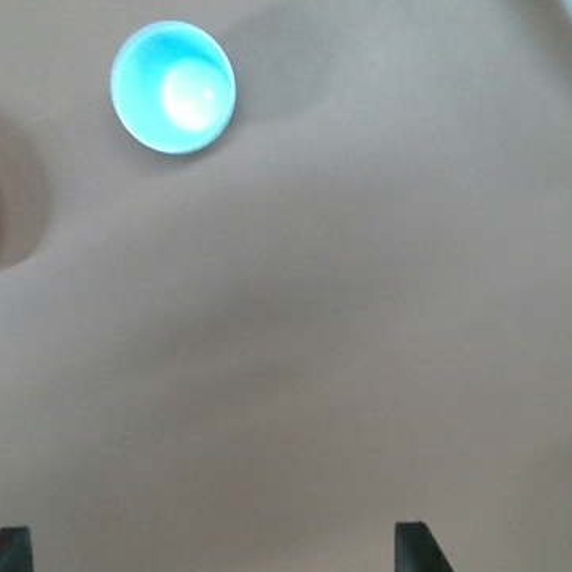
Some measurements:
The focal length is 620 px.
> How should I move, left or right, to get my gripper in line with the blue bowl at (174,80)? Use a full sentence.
To bring the tool in line with the blue bowl at (174,80), nudge it left.
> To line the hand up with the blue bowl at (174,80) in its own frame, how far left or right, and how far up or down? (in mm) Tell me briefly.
Shift 46 millimeters to the left and 189 millimeters up.
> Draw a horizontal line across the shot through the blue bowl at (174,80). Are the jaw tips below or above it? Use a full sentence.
The jaw tips appear below the blue bowl at (174,80) in the shot.
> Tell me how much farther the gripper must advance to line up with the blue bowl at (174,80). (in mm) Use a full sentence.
The forward distance from the fingertips along the approach axis to the blue bowl at (174,80) is 302 millimeters.
